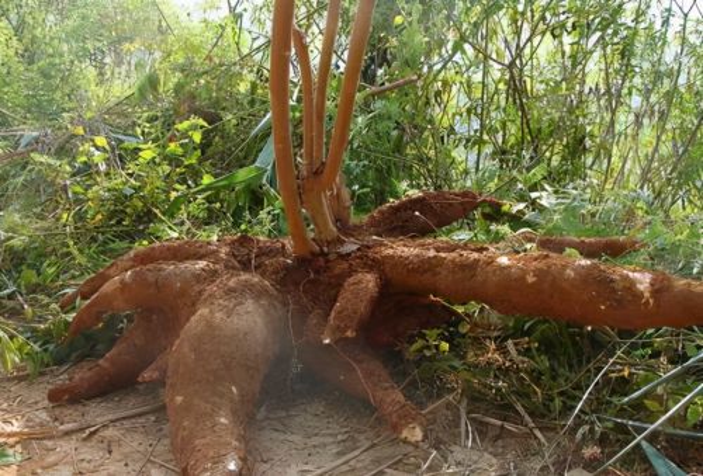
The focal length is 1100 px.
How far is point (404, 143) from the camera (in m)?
2.454
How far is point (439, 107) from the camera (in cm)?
254.3
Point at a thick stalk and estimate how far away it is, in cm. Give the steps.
Pixel: (310, 194)
Edge pixels: (295, 28), (324, 242)
Apparent size = √((324 − 295)² + (242 − 28)²) = 216 px
Actual size ≈ 34.7 cm
Depth = focal length × actual size ÷ apparent size = 1100 × 34.7 ÷ 216 = 176.7 cm
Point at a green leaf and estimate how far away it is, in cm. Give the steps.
Pixel: (221, 186)
Edge pixels: (166, 208), (265, 169)
Apparent size = √((265 − 166)² + (208 − 169)²) = 106 px
Actual size ≈ 20.8 cm
Depth = focal length × actual size ÷ apparent size = 1100 × 20.8 ÷ 106 = 215.8 cm
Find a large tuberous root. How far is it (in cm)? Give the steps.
Pixel: (148, 326)
Edge pixels: (62, 400), (196, 261)
Apparent size = √((196 − 62)² + (400 − 261)²) = 193 px
Actual size ≈ 31.0 cm
Depth = focal length × actual size ÷ apparent size = 1100 × 31.0 ÷ 193 = 176.7 cm
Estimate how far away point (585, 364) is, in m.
1.622
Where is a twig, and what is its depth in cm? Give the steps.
Pixel: (498, 423)
Edge pixels: (468, 414), (529, 431)
Apparent size = √((529 − 468)² + (431 − 414)²) = 63 px
Actual size ≈ 8.9 cm
Depth = focal length × actual size ÷ apparent size = 1100 × 8.9 ÷ 63 = 155.4 cm
